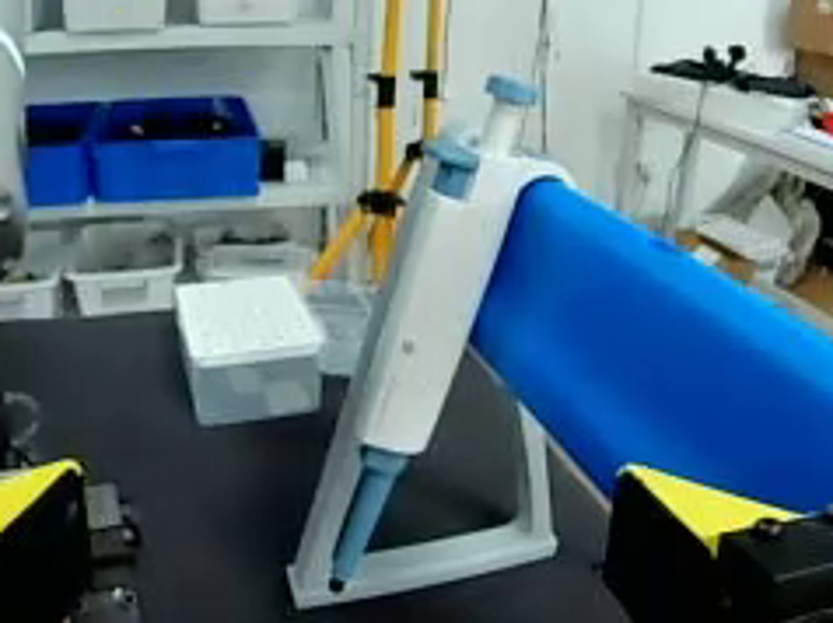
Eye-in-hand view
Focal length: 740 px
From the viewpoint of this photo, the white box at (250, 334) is 57 cm away.
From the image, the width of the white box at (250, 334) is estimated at 10 cm.
